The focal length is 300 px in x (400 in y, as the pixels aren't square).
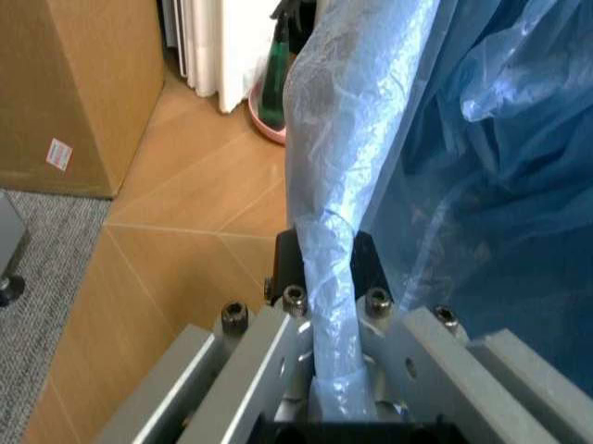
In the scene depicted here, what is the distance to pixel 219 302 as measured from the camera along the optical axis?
522 mm

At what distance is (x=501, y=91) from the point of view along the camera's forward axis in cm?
15.3

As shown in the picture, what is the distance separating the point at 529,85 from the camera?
0.15 m

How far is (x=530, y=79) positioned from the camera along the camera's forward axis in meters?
0.15

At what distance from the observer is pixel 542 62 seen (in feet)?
0.48

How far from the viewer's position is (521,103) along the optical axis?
0.15 metres

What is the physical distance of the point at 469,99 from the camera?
6.16 inches
